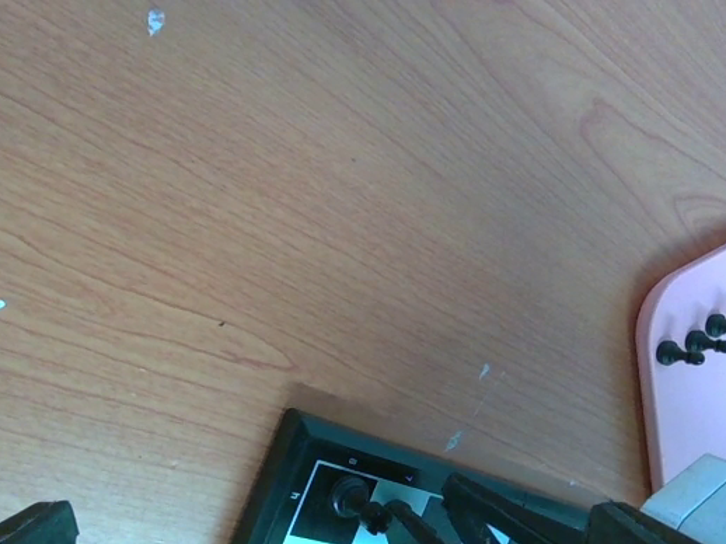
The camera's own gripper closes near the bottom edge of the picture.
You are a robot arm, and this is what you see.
fingertip-to-black pawn seen at column 670, row 354 distance ... 32 centimeters
TCP approach distance the pink tray seen at column 716, row 407 ... 25 centimeters
the pink tray seen at column 716, row 407 left/right of gripper ... right
